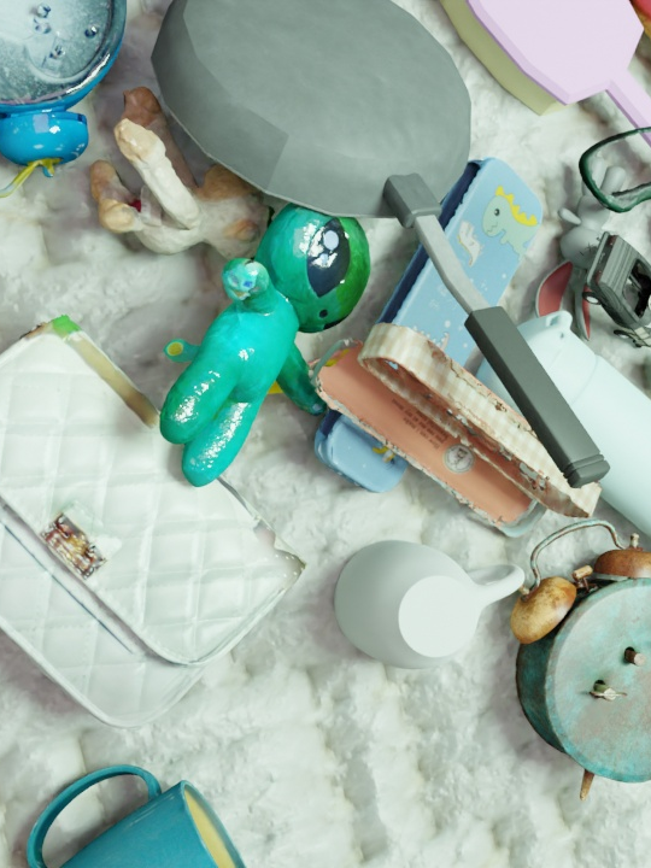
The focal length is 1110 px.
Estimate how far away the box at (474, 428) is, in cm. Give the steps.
Endpoints: (344, 342), (575, 517)
Physical span ≈ 16.3 cm
Span in the image = √((575 - 344)² + (517 - 342)²) = 290 px
Depth = focal length × physical span / span in the image = 1110 × 16.3 / 290 = 62.4 cm
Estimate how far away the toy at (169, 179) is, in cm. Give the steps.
Endpoints: (114, 126), (251, 255)
Physical span ≈ 10.1 cm
Span in the image = √((251 - 114)² + (255 - 126)²) = 188 px
Depth = focal length × physical span / span in the image = 1110 × 10.1 / 188 = 59.6 cm
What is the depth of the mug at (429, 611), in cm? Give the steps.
Endpoints: (336, 583), (524, 582)
Physical span ≈ 10.6 cm
Span in the image = √((524 - 336)² + (583 - 582)²) = 188 px
Depth = focal length × physical span / span in the image = 1110 × 10.6 / 188 = 62.6 cm
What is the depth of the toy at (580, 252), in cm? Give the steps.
Endpoints: (616, 166), (578, 332)
Physical span ≈ 10.7 cm
Span in the image = √((616 - 578)² + (332 - 166)²) = 170 px
Depth = focal length × physical span / span in the image = 1110 × 10.7 / 170 = 69.9 cm
